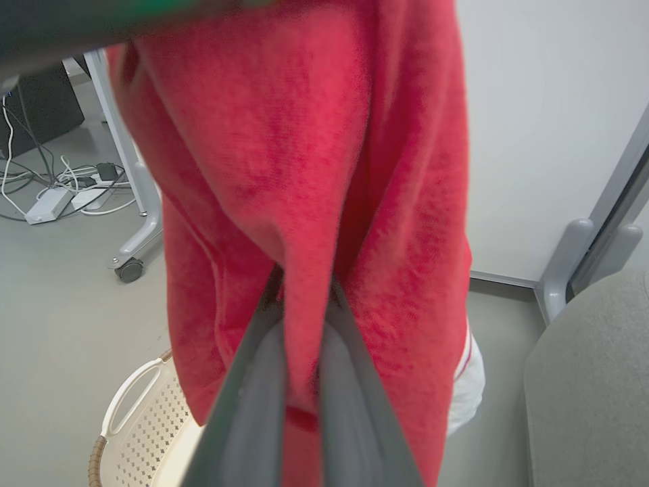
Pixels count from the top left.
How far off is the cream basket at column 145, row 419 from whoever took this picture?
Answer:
451 mm
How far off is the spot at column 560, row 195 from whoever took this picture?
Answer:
587 mm
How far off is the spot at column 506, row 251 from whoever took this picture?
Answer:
682 mm
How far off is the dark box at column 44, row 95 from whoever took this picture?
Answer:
1447 mm
